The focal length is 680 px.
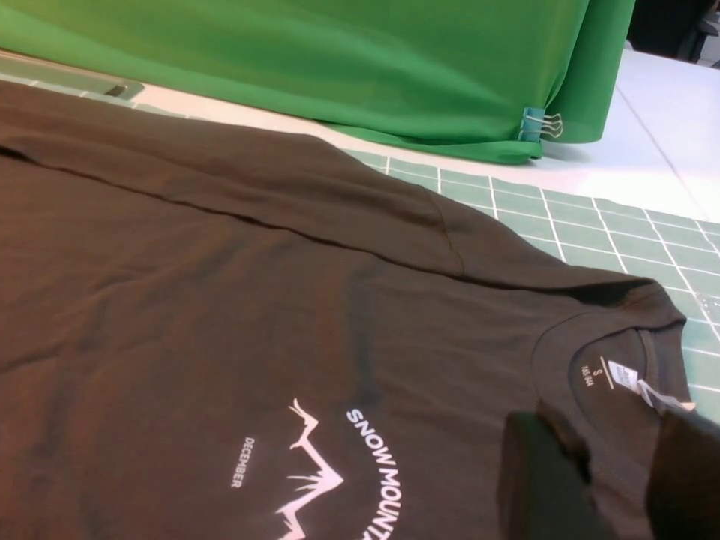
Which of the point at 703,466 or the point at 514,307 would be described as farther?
the point at 514,307

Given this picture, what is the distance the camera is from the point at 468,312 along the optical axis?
389 millimetres

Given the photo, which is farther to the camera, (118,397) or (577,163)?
(577,163)

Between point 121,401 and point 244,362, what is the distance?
59 mm

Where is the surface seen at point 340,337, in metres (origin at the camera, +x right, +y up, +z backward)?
(-0.010, -0.035, -0.352)

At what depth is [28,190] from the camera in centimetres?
42.2

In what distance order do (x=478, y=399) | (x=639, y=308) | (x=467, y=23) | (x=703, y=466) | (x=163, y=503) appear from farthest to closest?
(x=467, y=23) → (x=639, y=308) → (x=478, y=399) → (x=163, y=503) → (x=703, y=466)

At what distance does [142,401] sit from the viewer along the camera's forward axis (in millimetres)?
295

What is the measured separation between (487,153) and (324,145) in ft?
0.532

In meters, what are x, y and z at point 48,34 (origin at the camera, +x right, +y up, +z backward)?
(-0.270, 0.204, -0.585)

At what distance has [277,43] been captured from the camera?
56.9cm

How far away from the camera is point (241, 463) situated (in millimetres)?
276

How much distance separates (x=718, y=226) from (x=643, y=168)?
0.099 m

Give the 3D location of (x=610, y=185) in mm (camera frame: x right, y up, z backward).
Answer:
(207, 70, -573)

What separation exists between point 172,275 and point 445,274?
162mm

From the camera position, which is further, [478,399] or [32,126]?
[32,126]

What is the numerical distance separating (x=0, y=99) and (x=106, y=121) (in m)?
0.081

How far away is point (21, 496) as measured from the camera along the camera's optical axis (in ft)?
0.811

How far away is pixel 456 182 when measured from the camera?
0.539m

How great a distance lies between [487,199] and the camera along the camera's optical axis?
0.523 meters

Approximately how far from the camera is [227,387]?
310 millimetres

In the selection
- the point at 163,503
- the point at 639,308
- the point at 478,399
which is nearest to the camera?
the point at 163,503

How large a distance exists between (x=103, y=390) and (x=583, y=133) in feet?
1.498
